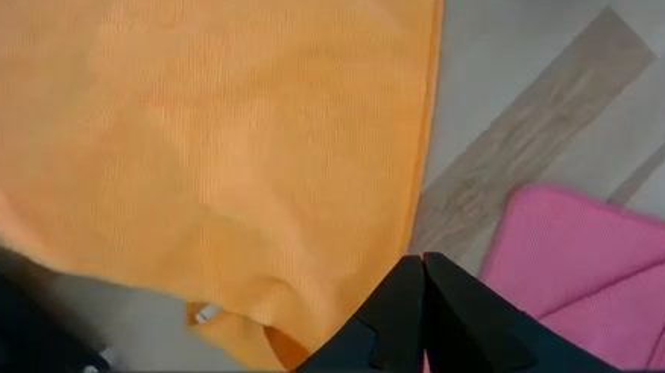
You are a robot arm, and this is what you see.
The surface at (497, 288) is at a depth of 0.316 m.
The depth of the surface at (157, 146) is 0.320 m.
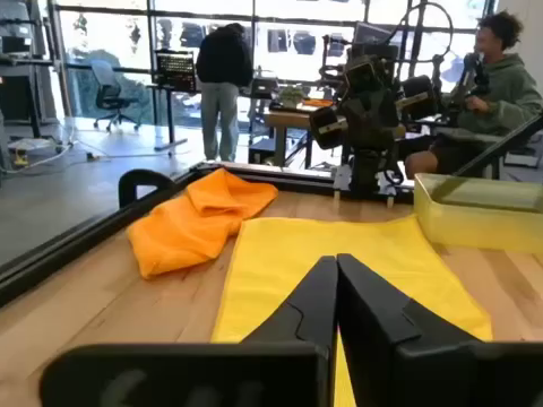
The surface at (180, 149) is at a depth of 4.165 m.
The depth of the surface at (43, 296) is 0.404 m.
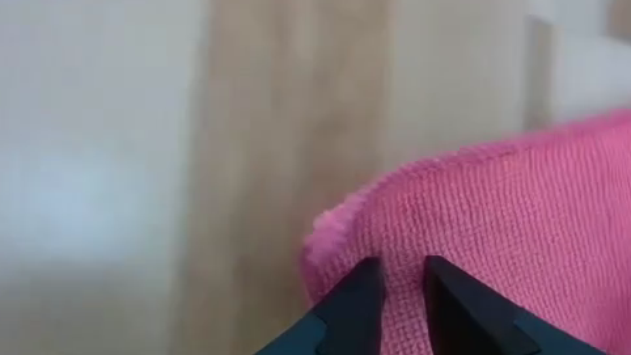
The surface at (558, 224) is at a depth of 0.106 m.
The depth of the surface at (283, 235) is 0.093 m.
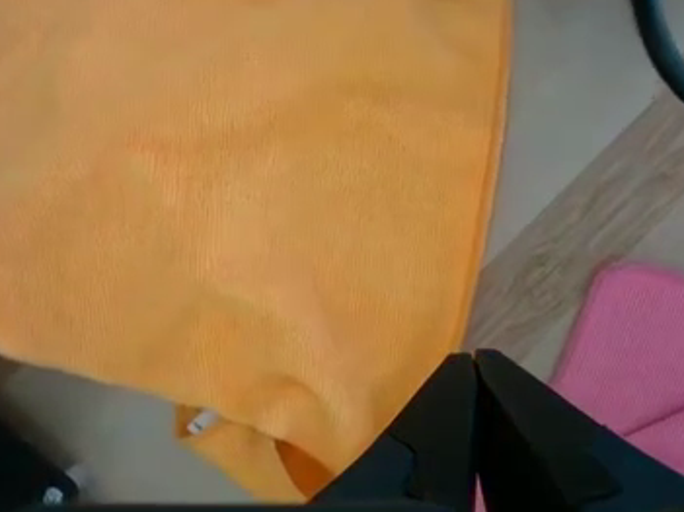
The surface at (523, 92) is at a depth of 0.301 m.
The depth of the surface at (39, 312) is 0.314 m.
